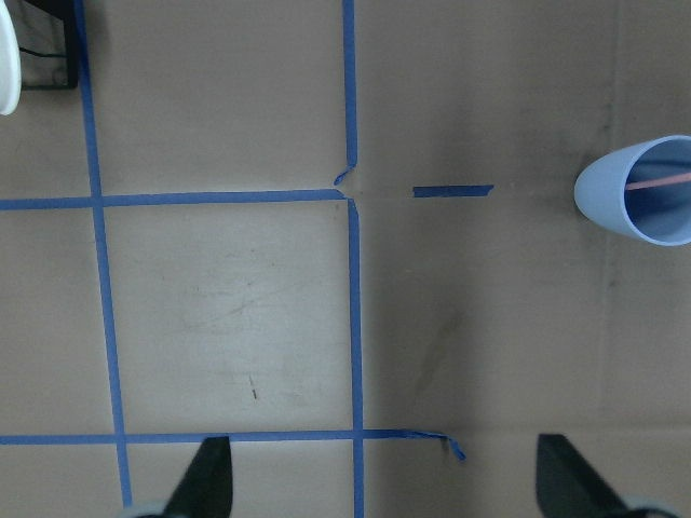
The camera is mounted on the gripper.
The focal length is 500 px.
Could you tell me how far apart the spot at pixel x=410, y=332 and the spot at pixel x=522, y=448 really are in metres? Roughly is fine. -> 0.16
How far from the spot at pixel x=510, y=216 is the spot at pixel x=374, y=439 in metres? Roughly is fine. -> 0.26
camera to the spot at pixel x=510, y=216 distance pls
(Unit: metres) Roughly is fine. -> 0.46
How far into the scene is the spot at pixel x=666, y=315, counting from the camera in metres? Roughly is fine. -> 0.48
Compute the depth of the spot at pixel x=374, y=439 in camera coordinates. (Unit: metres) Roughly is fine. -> 0.50
